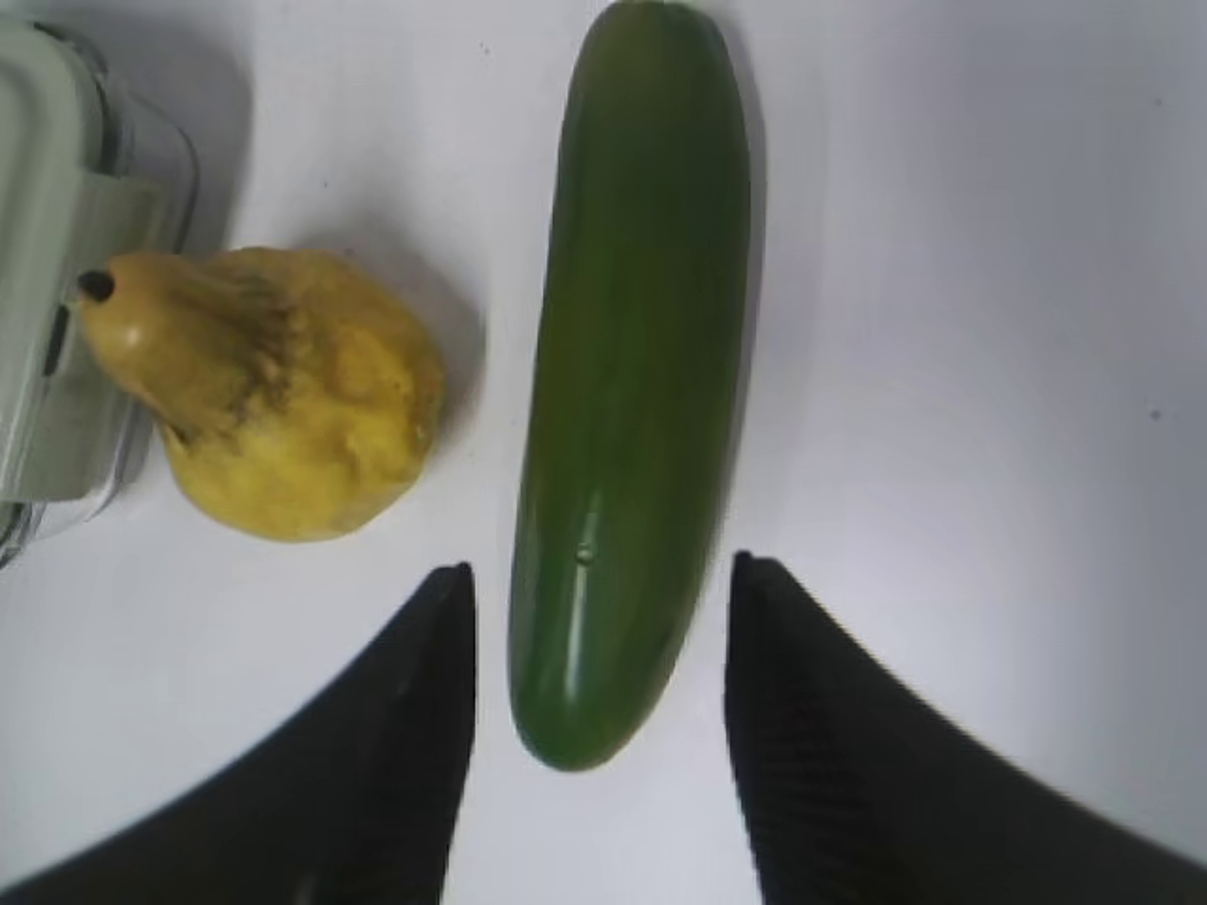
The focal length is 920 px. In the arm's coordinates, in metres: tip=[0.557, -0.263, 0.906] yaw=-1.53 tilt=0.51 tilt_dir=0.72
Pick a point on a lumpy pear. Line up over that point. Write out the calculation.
Lumpy pear: at (285, 387)
Where the gripper would land: (741, 503)
Offset right in the image ≈ -0.089 m
Offset up in the image ≈ 0.030 m
Image right, in the arm's axes = (cos(yaw), sin(yaw)) = (cos(-1.53), sin(-1.53)) = (0.041, -0.999)
Image up, in the arm's axes = (-sin(yaw), cos(yaw)) = (0.999, 0.041)
Move = offset right · image right + offset up · image up = -0.089 · (0.041, -0.999) + 0.030 · (0.999, 0.041) = (0.026, 0.090) m
New position = tip + move = (0.557, -0.263) + (0.026, 0.090) = (0.583, -0.173) m
Length of the move = √(0.026² + 0.090²) = 0.094 m
Lined up already (within 0.02 m)? 0.094 ≥ 0.02, so no
